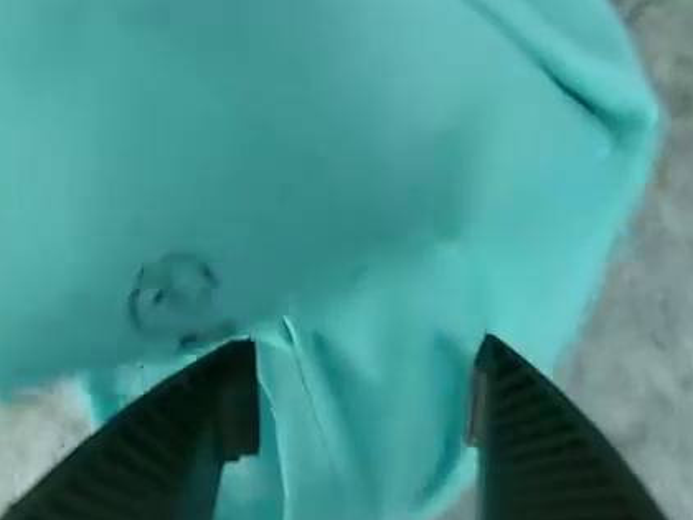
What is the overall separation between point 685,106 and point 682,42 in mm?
12

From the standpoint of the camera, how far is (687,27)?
0.14 meters

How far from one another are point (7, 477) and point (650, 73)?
16.2 centimetres

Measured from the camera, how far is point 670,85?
5.55 inches

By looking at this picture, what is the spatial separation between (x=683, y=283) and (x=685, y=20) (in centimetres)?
5.0

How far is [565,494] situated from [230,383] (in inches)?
2.05

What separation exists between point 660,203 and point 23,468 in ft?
0.49

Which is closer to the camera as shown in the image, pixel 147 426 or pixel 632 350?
pixel 147 426

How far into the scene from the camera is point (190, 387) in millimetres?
117

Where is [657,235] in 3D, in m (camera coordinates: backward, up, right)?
(-0.150, 0.005, 0.059)

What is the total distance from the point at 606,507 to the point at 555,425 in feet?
0.06

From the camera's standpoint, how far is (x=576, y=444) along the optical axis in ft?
0.34

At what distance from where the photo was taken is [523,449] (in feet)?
0.34

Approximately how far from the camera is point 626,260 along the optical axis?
15.1 centimetres

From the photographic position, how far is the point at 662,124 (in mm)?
143

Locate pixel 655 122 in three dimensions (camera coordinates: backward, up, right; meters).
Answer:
(-0.141, 0.025, 0.056)

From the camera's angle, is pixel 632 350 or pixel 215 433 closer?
pixel 215 433

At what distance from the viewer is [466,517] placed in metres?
0.17

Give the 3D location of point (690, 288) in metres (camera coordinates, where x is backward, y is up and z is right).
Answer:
(-0.153, -0.005, 0.067)

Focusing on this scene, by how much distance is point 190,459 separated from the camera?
0.333 feet
